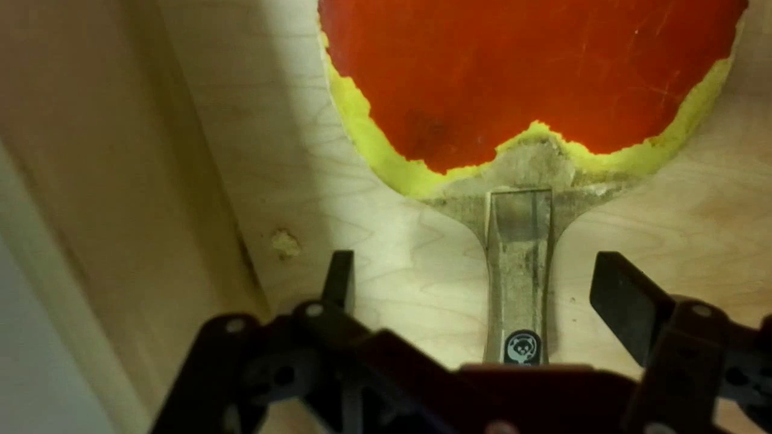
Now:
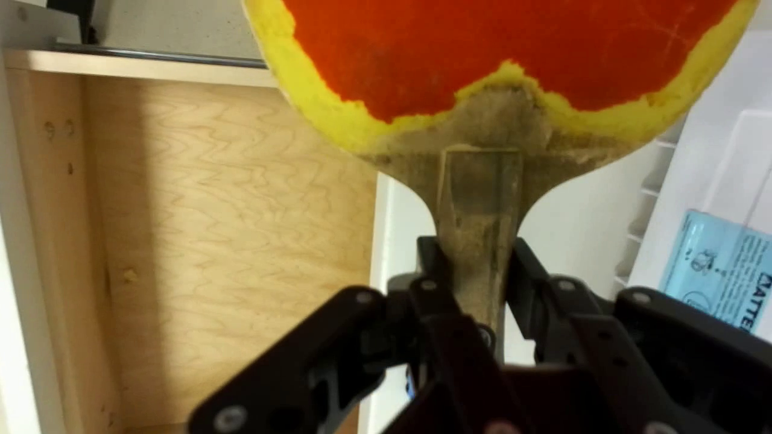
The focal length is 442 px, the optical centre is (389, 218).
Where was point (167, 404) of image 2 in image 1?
out of view
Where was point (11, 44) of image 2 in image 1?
out of view
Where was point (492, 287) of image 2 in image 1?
moved
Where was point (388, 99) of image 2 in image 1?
moved
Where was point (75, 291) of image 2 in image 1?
[154, 300]
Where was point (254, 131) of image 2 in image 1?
out of view
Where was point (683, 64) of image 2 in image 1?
moved
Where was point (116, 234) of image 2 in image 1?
[240, 161]
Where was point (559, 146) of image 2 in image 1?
moved
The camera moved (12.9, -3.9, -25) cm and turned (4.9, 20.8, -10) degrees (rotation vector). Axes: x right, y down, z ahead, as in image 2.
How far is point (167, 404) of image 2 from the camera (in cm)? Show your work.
Same point in image 1: out of view, so can't triangulate
Estimated depth ≈ 46.9 cm
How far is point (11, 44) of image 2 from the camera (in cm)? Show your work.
Same point in image 1: out of view, so can't triangulate
Estimated depth ≈ 27.0 cm
